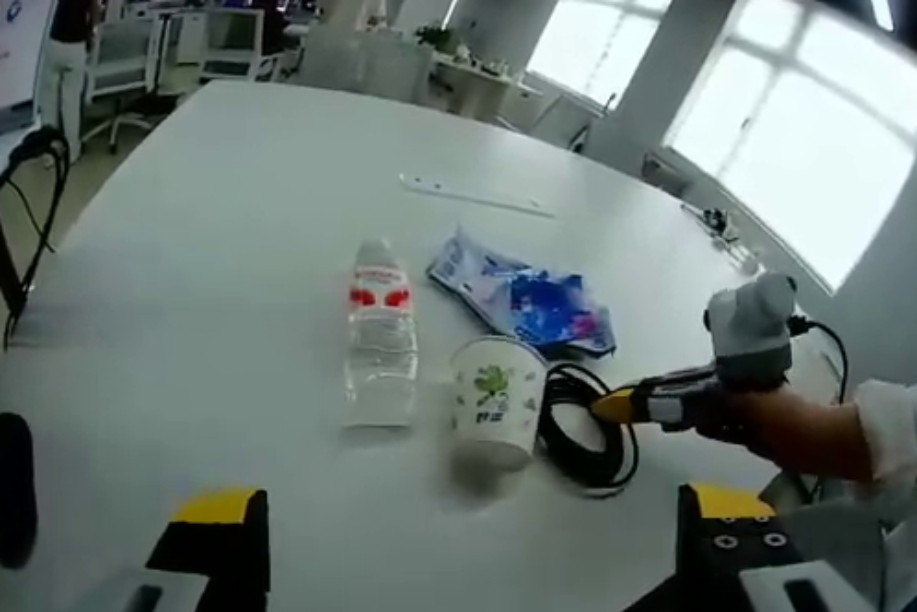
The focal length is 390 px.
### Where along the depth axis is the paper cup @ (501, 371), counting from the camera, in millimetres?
260 millimetres

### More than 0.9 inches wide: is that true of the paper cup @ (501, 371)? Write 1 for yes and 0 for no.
1

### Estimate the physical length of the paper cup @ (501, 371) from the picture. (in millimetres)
91 millimetres

